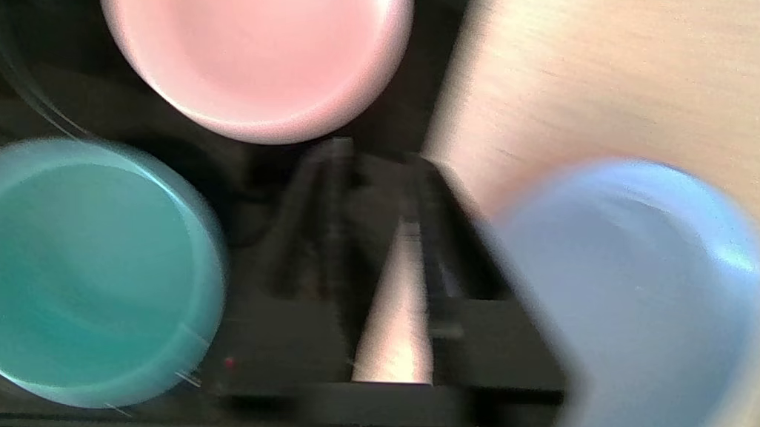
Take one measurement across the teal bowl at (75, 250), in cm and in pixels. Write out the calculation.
True span ≈ 12.7 cm
Edges: (57, 401), (89, 143)
Span in the image = √((89 − 57)² + (401 − 143)²) = 260 px
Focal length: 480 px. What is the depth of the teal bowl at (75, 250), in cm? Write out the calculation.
Distance = focal length × true span ÷ span in the image = 480 × 12.7 ÷ 260 = 23.4 cm
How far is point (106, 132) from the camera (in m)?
0.252
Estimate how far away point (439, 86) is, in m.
0.264
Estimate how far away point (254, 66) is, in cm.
24.3
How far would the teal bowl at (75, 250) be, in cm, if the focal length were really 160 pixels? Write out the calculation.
Distance = focal length × true span ÷ span in the image = 160 × 12.7 ÷ 260 = 7.8 cm
